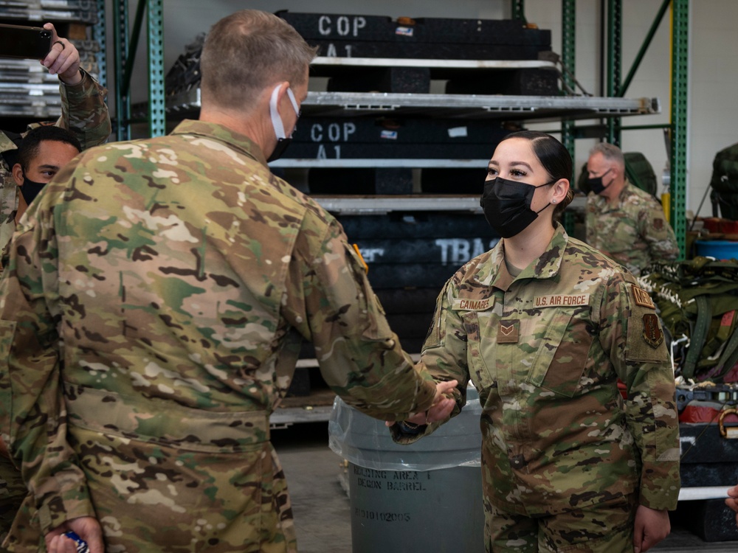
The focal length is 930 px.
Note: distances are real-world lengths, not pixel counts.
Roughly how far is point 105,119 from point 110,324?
6.63 ft

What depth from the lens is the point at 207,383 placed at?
1.68 meters

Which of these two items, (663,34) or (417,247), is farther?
(663,34)

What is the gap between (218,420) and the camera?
1.68 meters

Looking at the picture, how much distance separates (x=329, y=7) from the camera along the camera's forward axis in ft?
25.7

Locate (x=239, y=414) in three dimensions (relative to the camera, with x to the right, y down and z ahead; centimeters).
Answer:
(-24, 25, 171)

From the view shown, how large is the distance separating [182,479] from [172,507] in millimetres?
53

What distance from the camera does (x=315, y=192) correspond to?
21.4 ft

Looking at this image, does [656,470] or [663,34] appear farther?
[663,34]

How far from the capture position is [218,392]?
169cm

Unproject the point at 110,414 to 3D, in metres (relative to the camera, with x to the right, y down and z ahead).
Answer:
(-0.47, 0.25, 1.68)

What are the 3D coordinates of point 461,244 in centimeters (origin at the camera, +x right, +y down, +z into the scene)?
(61, -21, 612)

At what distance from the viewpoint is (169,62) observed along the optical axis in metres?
7.32

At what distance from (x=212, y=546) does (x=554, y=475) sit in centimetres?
102

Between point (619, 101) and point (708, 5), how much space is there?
4184 millimetres

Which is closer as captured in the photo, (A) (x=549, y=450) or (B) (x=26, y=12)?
(A) (x=549, y=450)

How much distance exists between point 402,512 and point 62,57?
1929 millimetres

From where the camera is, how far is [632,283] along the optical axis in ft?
8.04

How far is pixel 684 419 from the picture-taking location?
4133mm

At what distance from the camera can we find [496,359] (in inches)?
97.3

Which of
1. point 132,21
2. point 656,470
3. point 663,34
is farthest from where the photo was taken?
point 663,34

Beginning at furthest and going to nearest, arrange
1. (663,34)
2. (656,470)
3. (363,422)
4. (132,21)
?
(663,34) > (132,21) > (363,422) > (656,470)

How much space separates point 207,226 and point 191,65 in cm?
426
